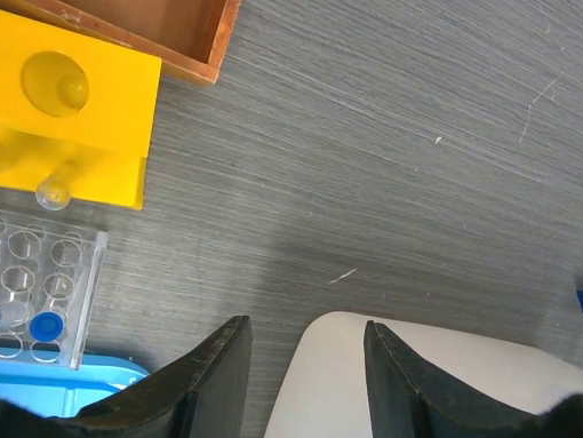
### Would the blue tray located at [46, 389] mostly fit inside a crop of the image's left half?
yes

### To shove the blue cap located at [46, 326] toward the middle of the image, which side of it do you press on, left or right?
left

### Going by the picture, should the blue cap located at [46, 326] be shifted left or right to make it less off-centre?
right

